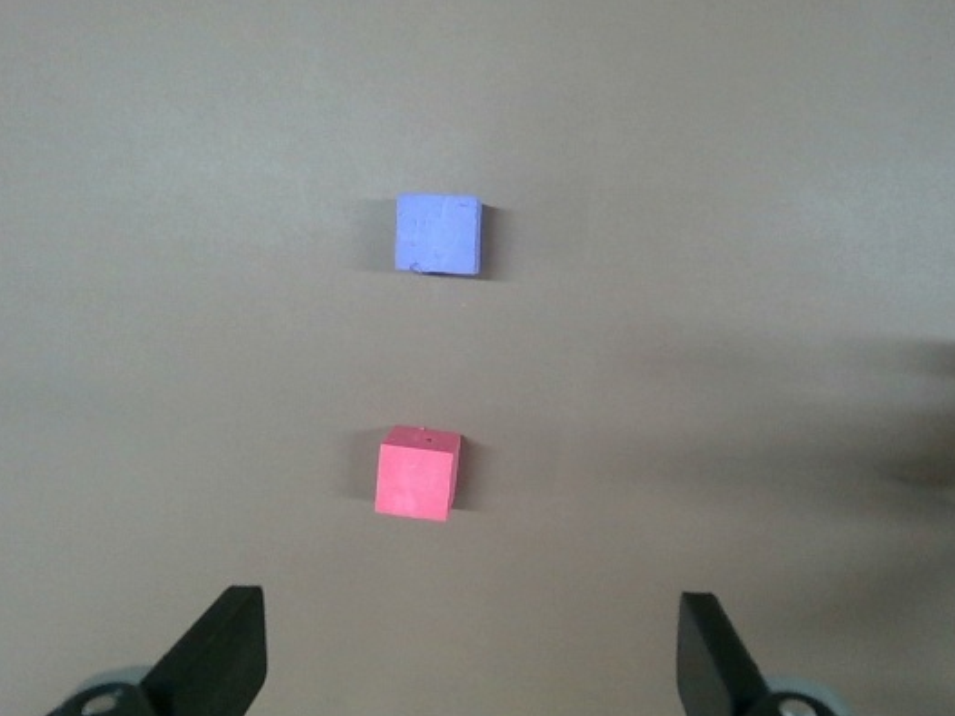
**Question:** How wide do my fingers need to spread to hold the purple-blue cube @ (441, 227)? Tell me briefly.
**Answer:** Edge to edge, the purple-blue cube @ (441, 227) spans 6.2 centimeters.

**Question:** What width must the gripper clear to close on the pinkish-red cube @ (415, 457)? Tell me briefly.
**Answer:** The pinkish-red cube @ (415, 457) is roughly 6.2 centimeters across.

